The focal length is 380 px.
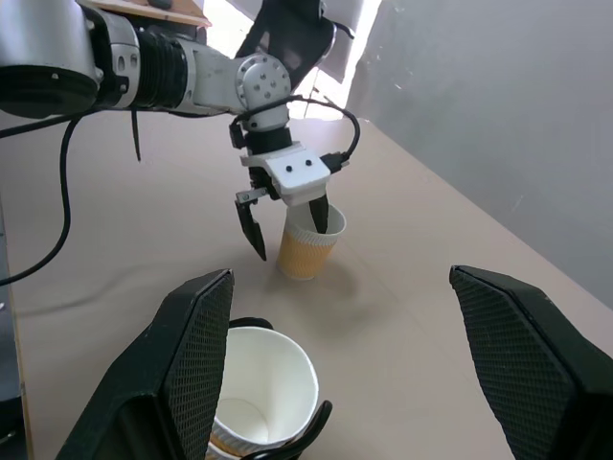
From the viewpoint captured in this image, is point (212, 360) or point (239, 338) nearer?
point (212, 360)

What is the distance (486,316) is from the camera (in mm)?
85

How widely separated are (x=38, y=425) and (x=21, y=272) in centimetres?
15.2

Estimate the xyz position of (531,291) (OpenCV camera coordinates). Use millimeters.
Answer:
(47, 12, 77)

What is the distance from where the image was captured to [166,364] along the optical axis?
62mm

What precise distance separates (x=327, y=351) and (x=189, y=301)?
33.0cm

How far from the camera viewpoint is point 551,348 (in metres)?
0.065

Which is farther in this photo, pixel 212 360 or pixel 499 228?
pixel 499 228

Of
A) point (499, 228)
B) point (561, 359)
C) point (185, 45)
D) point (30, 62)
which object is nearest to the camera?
point (561, 359)

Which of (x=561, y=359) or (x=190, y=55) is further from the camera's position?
(x=190, y=55)

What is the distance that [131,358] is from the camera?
64 millimetres

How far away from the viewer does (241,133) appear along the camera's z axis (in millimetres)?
378

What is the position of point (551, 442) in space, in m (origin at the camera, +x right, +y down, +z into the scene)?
(0.042, 0.036, 0.063)

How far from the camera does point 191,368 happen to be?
0.229 feet

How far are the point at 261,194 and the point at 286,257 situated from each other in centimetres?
9.6

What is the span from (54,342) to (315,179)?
26.0 cm

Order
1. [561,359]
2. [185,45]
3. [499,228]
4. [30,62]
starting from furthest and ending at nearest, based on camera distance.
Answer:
[499,228], [185,45], [30,62], [561,359]

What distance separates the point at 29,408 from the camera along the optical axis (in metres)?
0.276

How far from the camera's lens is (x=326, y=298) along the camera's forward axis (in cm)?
44.8

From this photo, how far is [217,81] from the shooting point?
12.96 inches

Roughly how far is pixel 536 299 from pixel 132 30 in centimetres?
30.3

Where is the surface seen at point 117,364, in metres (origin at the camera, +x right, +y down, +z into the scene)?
(-0.031, 0.023, 0.064)

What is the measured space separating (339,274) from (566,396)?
0.429 metres
